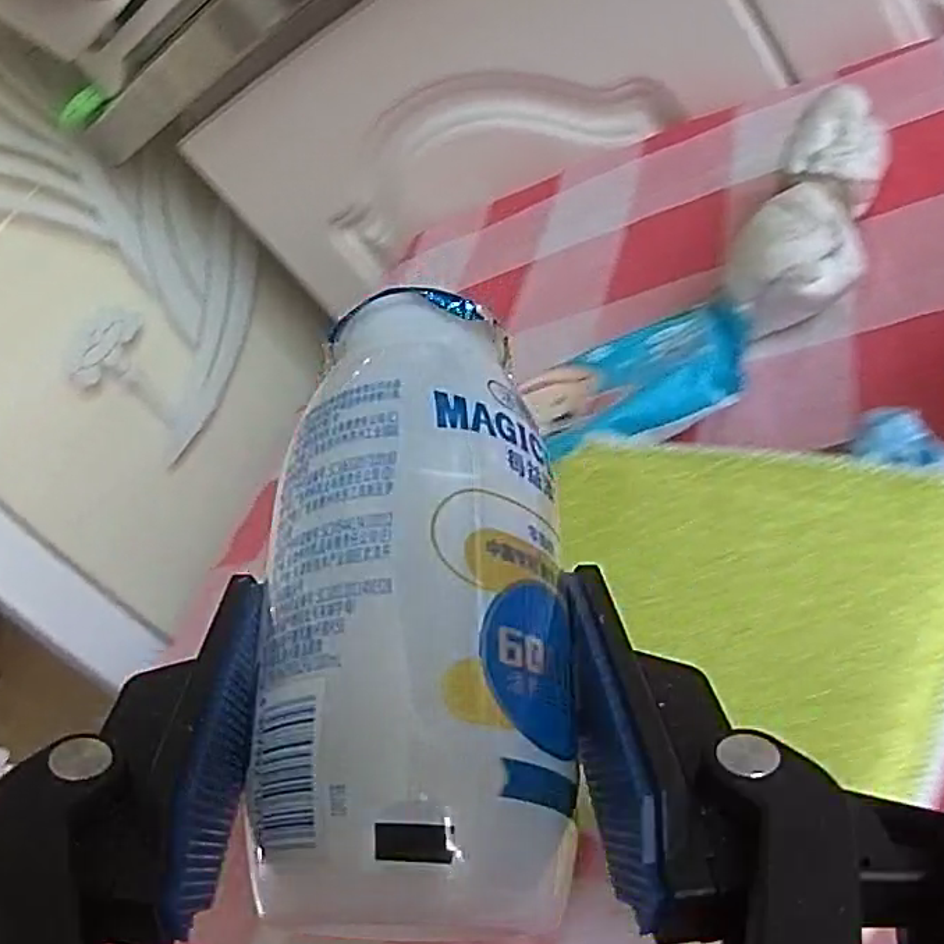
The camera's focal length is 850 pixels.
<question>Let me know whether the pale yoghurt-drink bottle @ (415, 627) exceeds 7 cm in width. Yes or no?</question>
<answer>no</answer>
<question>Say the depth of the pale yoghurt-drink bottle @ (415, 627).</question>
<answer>From the viewpoint of this photo, the pale yoghurt-drink bottle @ (415, 627) is 0.093 m away.</answer>
